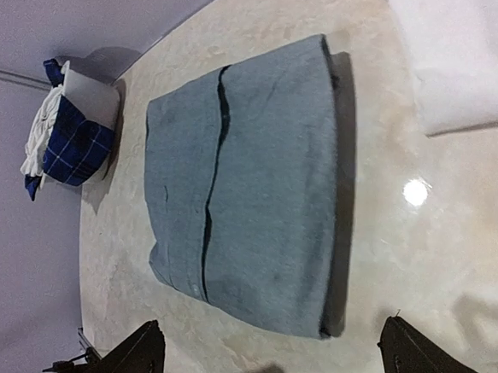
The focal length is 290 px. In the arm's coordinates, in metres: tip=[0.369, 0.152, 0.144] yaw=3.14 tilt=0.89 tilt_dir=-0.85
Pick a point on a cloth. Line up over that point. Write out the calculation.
Cloth: pixel (471, 38)
Where the gripper would land: (388, 284)
Gap right in the image ≈ 0.092 m
Gap up in the image ≈ 0.154 m
Image right, in the arm's axes = (cos(yaw), sin(yaw)) = (cos(3.14), sin(3.14)) = (-1.000, 0.002)
Image up, in the arm's axes = (-sin(yaw), cos(yaw)) = (-0.002, -1.000)
Move = gap right · image right + gap up · image up = 0.092 · (-1.000, 0.002) + 0.154 · (-0.002, -1.000) = (-0.092, -0.154) m
Goal = tip + move = (0.369, 0.152) + (-0.092, -0.154) = (0.277, -0.002) m
Length of the move = √((-0.092)² + (-0.154)²) = 0.179 m
Already lined up (within 0.02 m)? 0.179 ≥ 0.02, so no
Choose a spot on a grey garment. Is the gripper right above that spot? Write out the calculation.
Grey garment: pixel (265, 183)
Where the gripper would land: (388, 284)
Gap right in the image ≈ -0.082 m
Gap up in the image ≈ 0.082 m
Image right, in the arm's axes = (cos(yaw), sin(yaw)) = (cos(3.14), sin(3.14)) = (-1.000, 0.002)
Image up, in the arm's axes = (-sin(yaw), cos(yaw)) = (-0.002, -1.000)
Move = gap right · image right + gap up · image up = -0.082 · (-1.000, 0.002) + 0.082 · (-0.002, -1.000) = (0.082, -0.082) m
Goal = tip + move = (0.369, 0.152) + (0.082, -0.082) = (0.451, 0.070) m
Length of the move = √(0.082² + (-0.082)²) = 0.116 m
Lined up (within 0.02 m)? 0.116 ≥ 0.02, so no
